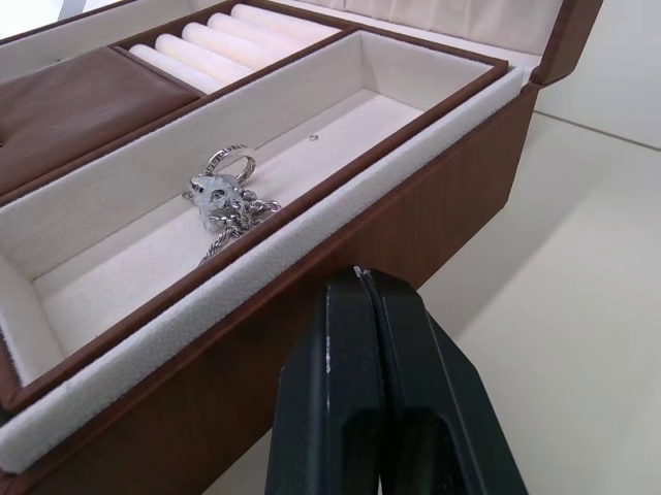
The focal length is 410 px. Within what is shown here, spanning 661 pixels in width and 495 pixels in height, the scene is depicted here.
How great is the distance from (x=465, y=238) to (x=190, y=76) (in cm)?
11.4

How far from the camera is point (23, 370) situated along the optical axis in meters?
0.07

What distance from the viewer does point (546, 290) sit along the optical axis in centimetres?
13.2

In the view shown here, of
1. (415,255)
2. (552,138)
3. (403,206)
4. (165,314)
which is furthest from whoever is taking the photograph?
(552,138)

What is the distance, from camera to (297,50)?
15.7 cm

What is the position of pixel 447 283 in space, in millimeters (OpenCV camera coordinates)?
(41, 13, 138)

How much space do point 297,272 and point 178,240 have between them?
58mm

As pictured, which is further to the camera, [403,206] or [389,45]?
[389,45]

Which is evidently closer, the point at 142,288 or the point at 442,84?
the point at 142,288

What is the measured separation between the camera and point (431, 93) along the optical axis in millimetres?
145

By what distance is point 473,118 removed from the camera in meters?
0.11

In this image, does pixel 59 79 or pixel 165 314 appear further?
pixel 59 79

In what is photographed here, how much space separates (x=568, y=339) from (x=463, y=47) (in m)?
0.11

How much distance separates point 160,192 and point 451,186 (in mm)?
92

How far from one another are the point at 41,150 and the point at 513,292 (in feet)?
0.50

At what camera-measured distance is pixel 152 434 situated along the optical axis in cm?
7.7

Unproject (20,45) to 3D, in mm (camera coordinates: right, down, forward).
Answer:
(-152, -99, 198)

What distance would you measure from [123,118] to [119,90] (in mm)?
23

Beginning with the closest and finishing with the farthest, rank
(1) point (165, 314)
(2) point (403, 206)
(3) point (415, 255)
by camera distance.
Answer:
(1) point (165, 314)
(2) point (403, 206)
(3) point (415, 255)

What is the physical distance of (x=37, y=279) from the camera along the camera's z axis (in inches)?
4.75

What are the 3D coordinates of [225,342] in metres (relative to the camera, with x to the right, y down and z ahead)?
(-0.020, 0.019, 0.078)

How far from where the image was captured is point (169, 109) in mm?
129

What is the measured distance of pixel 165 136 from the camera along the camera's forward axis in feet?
0.40
